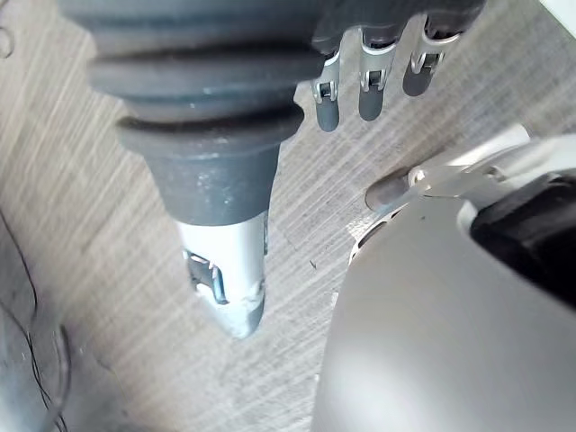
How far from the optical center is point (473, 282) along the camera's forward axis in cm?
10.5

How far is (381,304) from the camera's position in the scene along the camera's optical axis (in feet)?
0.396

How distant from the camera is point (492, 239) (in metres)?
0.128

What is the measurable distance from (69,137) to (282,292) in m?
0.809

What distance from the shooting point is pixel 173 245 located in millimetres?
767

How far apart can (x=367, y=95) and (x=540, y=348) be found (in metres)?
0.187

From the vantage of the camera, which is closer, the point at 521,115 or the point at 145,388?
the point at 521,115

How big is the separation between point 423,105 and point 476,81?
91 mm

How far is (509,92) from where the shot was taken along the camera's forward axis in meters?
0.467

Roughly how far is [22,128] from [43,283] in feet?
1.767

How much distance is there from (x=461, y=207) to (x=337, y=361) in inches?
3.90

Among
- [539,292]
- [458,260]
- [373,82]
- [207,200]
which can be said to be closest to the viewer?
[207,200]

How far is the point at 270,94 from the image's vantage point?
5.1cm

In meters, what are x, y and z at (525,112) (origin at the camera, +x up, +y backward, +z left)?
(0.199, -0.465, -0.420)

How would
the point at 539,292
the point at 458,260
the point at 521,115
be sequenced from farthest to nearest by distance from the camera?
the point at 521,115 → the point at 458,260 → the point at 539,292

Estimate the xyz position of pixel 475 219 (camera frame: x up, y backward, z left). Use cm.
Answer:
(0.4, -13.4, -9.5)

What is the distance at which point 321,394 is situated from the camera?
0.386 ft

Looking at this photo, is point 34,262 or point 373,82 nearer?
point 373,82

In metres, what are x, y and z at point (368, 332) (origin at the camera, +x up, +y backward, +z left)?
(-0.045, -0.115, -0.036)

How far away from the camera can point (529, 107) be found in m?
0.462

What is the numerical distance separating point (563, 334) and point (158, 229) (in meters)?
0.820

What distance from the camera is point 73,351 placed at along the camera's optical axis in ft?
3.100

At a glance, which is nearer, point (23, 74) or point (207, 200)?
point (207, 200)
